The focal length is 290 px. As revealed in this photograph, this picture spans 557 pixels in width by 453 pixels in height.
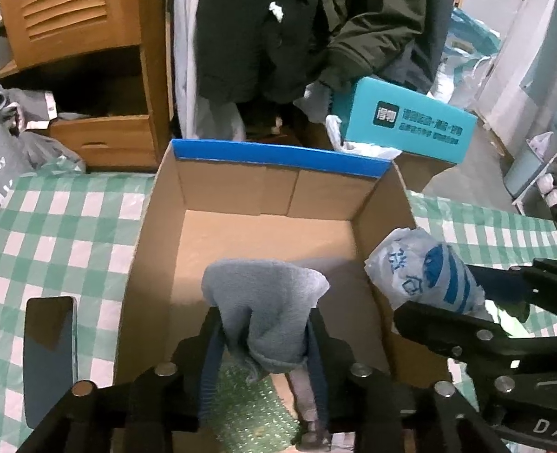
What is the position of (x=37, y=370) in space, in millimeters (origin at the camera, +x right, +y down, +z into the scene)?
(-260, 153, 195)

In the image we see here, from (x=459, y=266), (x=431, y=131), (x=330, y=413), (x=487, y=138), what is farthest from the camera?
(x=487, y=138)

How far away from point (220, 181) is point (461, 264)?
0.805 ft

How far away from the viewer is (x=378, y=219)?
297 millimetres

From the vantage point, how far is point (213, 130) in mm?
722

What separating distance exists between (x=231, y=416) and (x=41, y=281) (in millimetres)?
276

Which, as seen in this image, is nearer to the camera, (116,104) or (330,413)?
(330,413)

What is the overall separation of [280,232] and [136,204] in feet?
0.613

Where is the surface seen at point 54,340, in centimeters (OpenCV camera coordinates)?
(-24.4, 12.2, 22.1)

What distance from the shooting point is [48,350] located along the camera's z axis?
21.2 centimetres

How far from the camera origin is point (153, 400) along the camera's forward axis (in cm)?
6.0

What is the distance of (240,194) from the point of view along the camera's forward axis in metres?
0.315

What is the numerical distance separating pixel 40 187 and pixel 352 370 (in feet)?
1.489

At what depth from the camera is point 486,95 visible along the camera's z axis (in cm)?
140.5

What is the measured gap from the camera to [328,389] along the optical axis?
0.235ft

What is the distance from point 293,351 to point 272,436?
167 mm

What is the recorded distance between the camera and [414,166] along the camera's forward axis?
63.1 cm

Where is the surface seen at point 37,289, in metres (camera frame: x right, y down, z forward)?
(-0.294, 0.072, 0.249)

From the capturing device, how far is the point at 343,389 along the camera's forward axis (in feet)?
0.236

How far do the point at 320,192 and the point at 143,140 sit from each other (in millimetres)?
600

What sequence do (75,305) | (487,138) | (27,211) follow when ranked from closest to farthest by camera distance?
(75,305), (27,211), (487,138)

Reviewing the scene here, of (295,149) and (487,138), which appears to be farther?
(487,138)
